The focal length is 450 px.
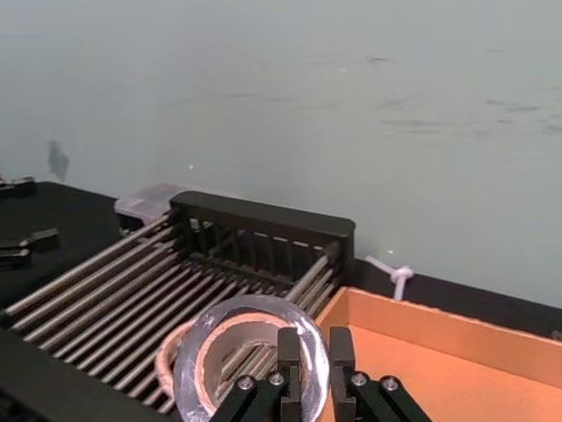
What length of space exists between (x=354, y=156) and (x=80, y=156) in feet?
1.734

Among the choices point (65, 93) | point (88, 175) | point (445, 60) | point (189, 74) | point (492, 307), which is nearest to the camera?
point (445, 60)

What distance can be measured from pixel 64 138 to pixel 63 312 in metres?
0.482

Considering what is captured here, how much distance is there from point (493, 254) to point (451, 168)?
0.093 meters

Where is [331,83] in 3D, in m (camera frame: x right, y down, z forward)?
(0.051, -0.129, 0.449)

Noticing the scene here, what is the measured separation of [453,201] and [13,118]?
0.825m

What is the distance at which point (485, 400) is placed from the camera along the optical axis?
0.316 m

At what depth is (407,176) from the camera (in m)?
0.442

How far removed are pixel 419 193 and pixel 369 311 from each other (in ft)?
0.435

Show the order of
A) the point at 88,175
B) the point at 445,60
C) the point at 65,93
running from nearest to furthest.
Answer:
the point at 445,60 → the point at 65,93 → the point at 88,175

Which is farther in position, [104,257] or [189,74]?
[189,74]

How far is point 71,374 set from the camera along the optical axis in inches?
10.54

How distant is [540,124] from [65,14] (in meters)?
0.643

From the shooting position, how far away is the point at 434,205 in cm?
43.7

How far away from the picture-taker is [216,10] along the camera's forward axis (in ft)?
1.628

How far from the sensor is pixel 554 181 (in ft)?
1.201

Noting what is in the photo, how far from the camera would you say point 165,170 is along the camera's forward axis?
2.169 ft

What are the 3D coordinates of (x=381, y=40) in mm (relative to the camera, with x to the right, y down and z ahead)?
(92, -156, 403)

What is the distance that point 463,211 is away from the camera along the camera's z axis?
42.2cm

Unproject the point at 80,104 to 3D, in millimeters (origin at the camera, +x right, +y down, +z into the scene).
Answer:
(-319, -171, 720)

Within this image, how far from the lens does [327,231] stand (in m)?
0.393

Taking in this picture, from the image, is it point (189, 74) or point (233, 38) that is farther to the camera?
point (189, 74)

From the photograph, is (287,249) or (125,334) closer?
(125,334)
